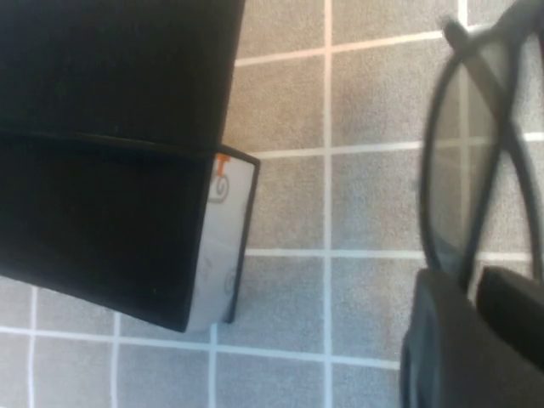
- If you measured straight from the spot at pixel 379,144 to the spot at pixel 433,49 with a ruler, what would you get in cm?
- My estimate is 3.8 centimeters.
- The spot at pixel 399,104 is how far from the camera in cm?
- Around 18.8 centimeters.
- In this picture, how far from the camera is the spot at pixel 35,187 in cm?
- 20.2 centimeters from the camera.
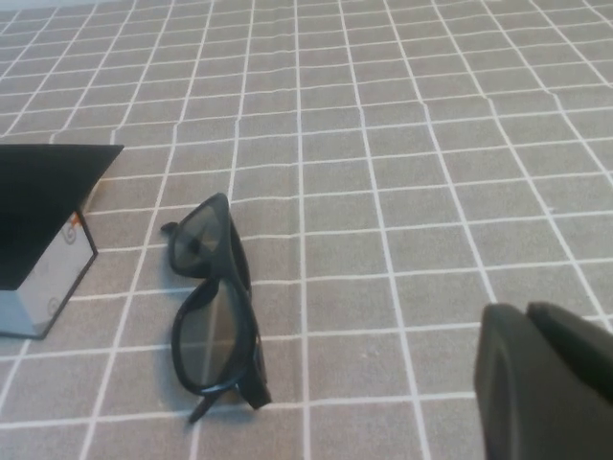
- If you measured straight from the spot at pixel 601,45 to the spot at pixel 145,343 with a ruler, what would you get in cm?
- My estimate is 48.0 centimeters.
- The spot at pixel 601,45 is how far from the camera in cm?
- Around 52.8 centimeters.
- In this picture, how far from the camera is the spot at pixel 475,27 in cm?
- 57.9 centimeters from the camera.
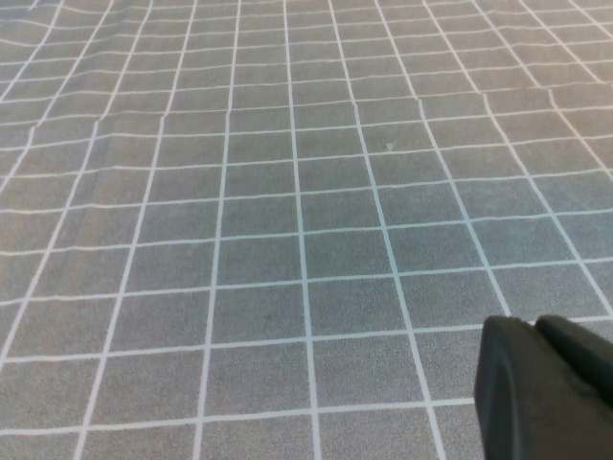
- If you measured straight from the spot at pixel 592,178 to the spot at pixel 31,103 with a ruler, what would you get in cm?
- My estimate is 40.9 centimeters.
- The spot at pixel 360,159 is how far from the camera in cm?
- Around 39.3 centimeters.
- In this picture, how far from the camera is the spot at pixel 158,56 in cm?
- 52.0 centimeters from the camera.
